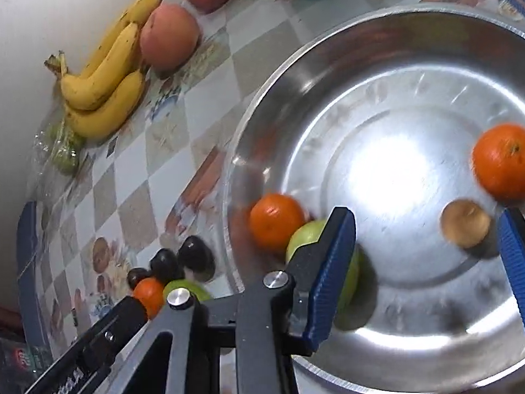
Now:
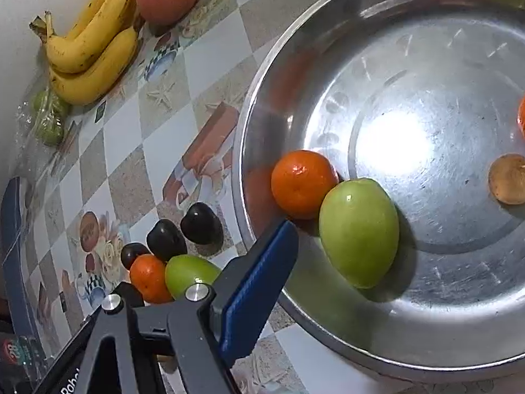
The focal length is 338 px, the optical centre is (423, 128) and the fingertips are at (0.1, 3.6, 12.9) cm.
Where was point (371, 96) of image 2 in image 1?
[342, 143]
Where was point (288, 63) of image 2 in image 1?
[266, 114]
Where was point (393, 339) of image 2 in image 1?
[355, 365]
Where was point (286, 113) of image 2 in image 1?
[266, 159]
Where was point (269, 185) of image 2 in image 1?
[248, 223]
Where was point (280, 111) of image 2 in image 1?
[260, 157]
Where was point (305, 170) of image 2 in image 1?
[277, 211]
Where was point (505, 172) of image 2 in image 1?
[453, 216]
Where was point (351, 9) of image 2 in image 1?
[321, 61]
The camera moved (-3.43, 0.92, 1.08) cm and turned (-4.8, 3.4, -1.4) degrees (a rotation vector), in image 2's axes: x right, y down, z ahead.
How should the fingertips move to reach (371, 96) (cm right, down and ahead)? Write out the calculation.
In image 1: (342, 143)
Lens distortion: small
Corrected for the turn = (342, 143) rotated by (4.8, -3.4, 1.4) degrees = (320, 112)
Parallax in x = 320 - 371 = -51 px
Pixels from centre = 320 - 423 = -103 px
Depth = (focal length * move right - pixels from centre * move ahead) / parallax = (338 * (-3.43) - (-103) * 1.08) / (-51) = (-1159.34 - (-111.24)) / (-51) = -1048.1 / (-51) = 20.6 cm
Right of the camera = (x - centre x) * depth / focal length = (371 - 423) * 20.6 / 338 = -3.2 cm
Down from the camera = (y - centre y) * depth / focal length = (96 - 128) * 20.6 / 338 = -2.0 cm
From the fingertips = (right, down, depth) - fingertips = (-3.2, -2.0, 20.6) - (0.1, 3.6, 12.9) = (-3.3, -5.6, 7.7) cm
Between the fingers? no
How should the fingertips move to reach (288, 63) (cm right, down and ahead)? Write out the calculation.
In image 1: (266, 114)
Lens distortion: too large to triangulate
Depth: about 18.8 cm
Right of the camera: about -8.1 cm
Down from the camera: about -3.9 cm
From the fingertips = (right, down, depth) - fingertips = (-8.1, -3.9, 18.8) - (0.1, 3.6, 12.9) = (-8.2, -7.5, 5.9) cm
Between the fingers? no
